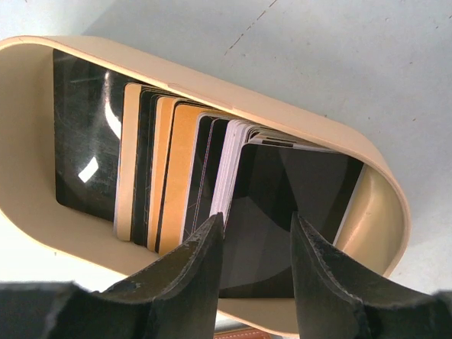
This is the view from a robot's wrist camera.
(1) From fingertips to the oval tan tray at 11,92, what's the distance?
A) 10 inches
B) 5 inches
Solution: B)
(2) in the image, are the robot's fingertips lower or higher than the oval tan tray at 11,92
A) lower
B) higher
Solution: A)
